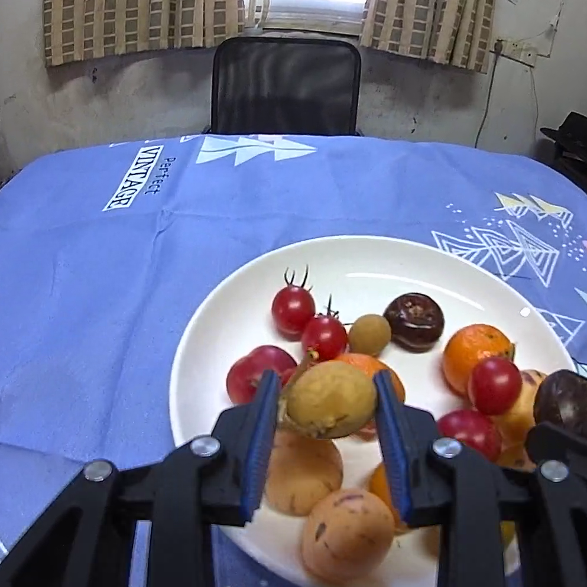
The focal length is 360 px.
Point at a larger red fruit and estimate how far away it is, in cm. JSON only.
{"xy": [243, 375], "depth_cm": 17.5}
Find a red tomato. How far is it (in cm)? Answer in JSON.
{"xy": [496, 378], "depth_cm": 16.8}
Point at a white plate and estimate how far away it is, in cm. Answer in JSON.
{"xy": [362, 271], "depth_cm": 28.2}
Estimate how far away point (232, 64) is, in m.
0.866
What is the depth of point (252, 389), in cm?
17.0
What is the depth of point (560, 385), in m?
0.125
